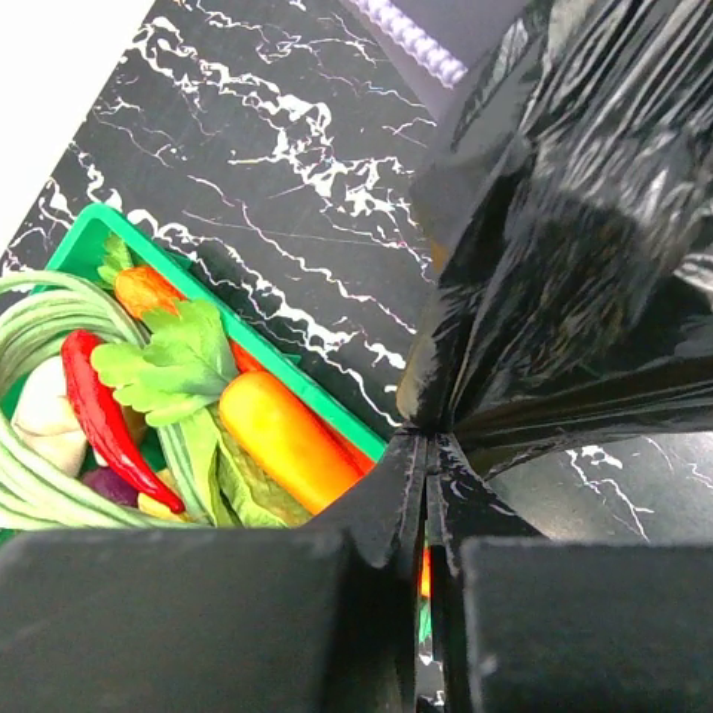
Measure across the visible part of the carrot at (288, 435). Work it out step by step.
Actual span ≈ 4.2 cm
Endpoints: (260, 464), (312, 413)
Span in the image = √((312 - 260)² + (464 - 413)²) = 73 px
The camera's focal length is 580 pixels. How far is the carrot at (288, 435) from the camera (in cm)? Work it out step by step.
Distance from the camera = focal length × actual span / span in the image = 580 × 4.2 / 73 = 33.4 cm
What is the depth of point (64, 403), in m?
0.410
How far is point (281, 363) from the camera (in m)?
0.362
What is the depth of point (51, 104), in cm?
48.0
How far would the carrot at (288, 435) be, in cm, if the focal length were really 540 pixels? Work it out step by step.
Distance from the camera = focal length × actual span / span in the image = 540 × 4.2 / 73 = 31.1 cm
